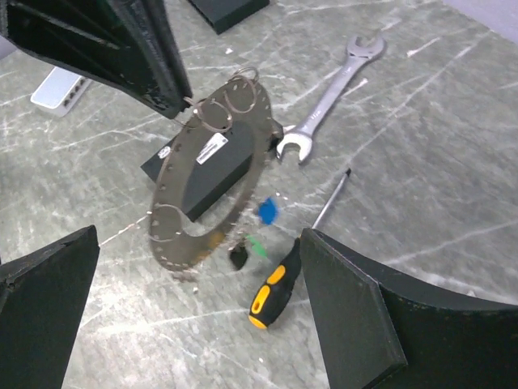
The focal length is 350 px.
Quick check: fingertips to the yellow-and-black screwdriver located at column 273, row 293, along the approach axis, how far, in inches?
2.4 in
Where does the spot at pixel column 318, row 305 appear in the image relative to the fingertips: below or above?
below
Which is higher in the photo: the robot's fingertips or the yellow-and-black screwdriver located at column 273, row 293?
the robot's fingertips
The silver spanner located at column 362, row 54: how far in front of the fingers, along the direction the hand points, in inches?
14.1 in
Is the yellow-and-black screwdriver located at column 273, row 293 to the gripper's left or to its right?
right
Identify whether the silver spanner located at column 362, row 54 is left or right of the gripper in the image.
right
